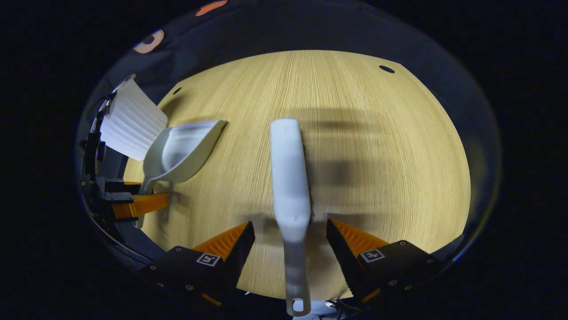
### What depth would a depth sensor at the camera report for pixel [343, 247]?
Approximately 9 centimeters

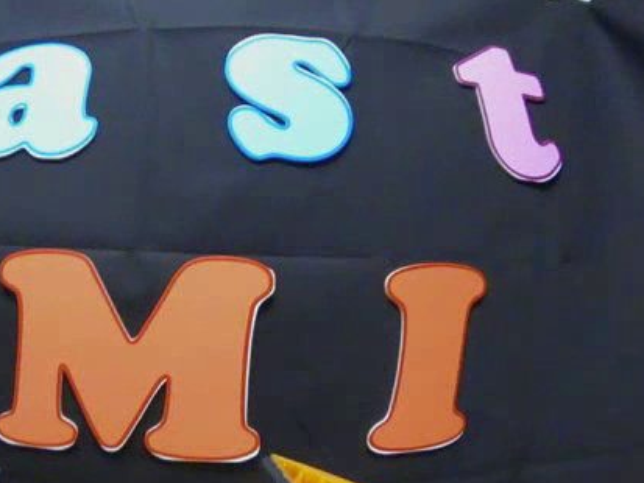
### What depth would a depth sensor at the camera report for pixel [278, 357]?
Approximately 37 centimeters

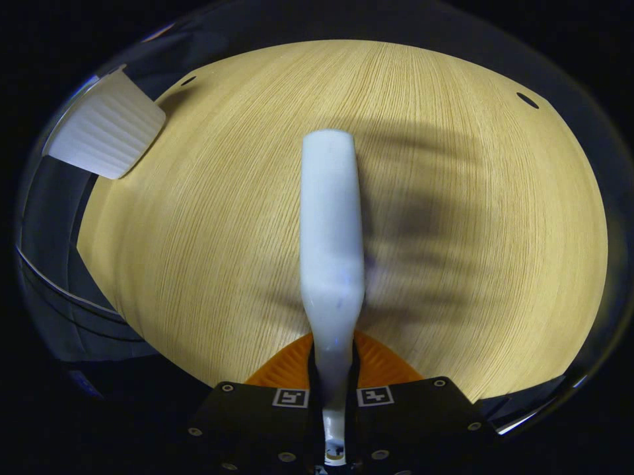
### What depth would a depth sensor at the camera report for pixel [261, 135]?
Approximately 19 centimeters

